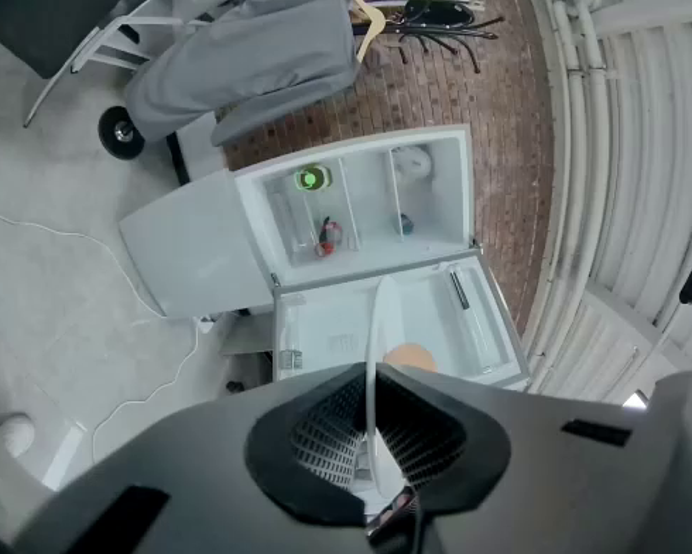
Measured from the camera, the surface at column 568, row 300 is 120 centimeters away.
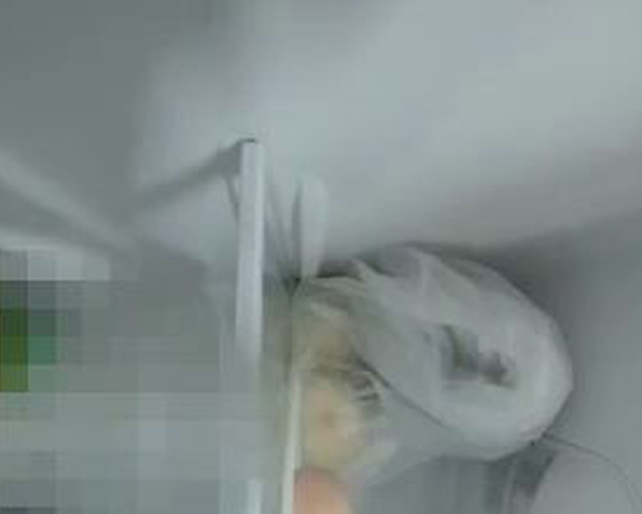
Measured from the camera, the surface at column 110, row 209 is 17 centimeters away.
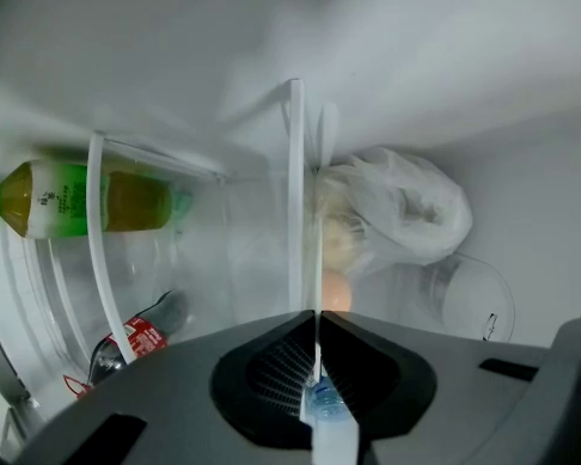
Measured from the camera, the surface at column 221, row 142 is 19 centimeters away.
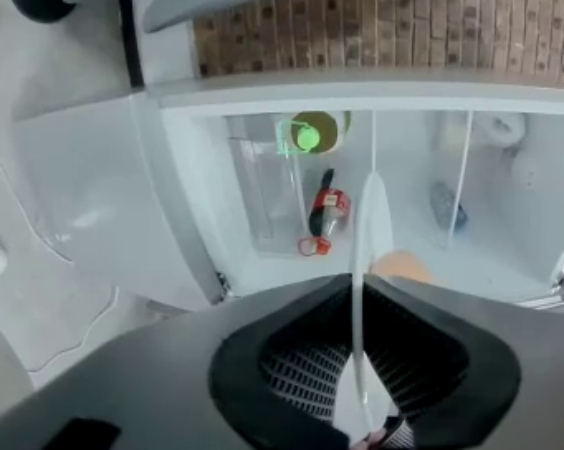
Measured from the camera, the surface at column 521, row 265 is 46 centimeters away.
